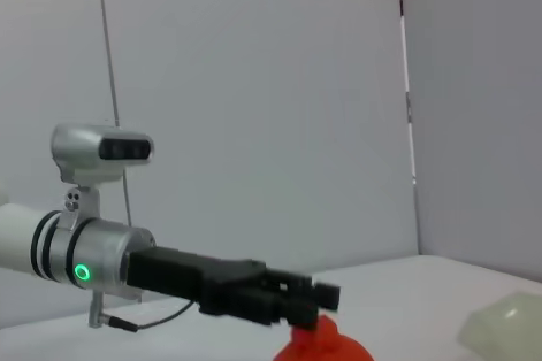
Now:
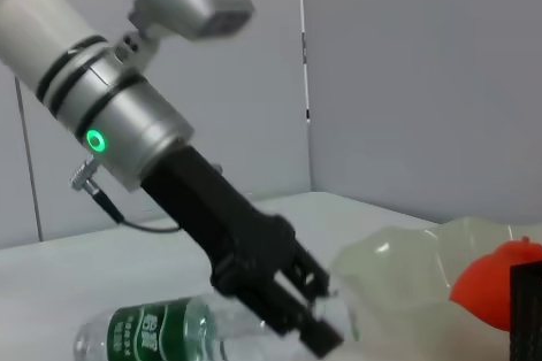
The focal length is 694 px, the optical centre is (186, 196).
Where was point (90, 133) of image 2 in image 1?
moved
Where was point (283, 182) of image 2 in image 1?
[389, 245]
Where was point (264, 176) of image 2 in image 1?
[368, 239]
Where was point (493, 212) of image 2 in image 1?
out of view
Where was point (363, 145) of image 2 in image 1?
[477, 206]
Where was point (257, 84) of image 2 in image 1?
[358, 144]
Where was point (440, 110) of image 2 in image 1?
out of view
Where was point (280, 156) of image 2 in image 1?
[384, 219]
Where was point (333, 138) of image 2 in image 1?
[442, 199]
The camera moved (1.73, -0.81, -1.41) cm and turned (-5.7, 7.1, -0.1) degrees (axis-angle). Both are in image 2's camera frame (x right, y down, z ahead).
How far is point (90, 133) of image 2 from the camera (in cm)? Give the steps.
In image 1: it moved, so can't triangulate
Depth by eye ≈ 42.7 cm
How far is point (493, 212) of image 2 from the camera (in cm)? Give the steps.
In image 1: out of view, so can't triangulate
Depth by eye ≈ 74.7 cm
